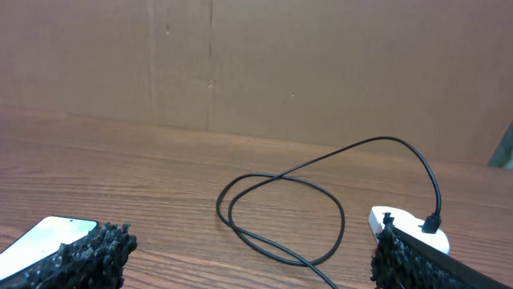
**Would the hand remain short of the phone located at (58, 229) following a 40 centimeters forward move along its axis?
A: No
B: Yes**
A

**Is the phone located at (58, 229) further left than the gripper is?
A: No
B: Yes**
B

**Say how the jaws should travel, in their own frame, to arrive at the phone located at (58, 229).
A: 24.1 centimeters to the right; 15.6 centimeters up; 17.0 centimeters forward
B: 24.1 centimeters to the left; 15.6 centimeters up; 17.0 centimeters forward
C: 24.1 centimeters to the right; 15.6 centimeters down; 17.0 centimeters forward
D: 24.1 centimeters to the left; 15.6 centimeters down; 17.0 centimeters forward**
D

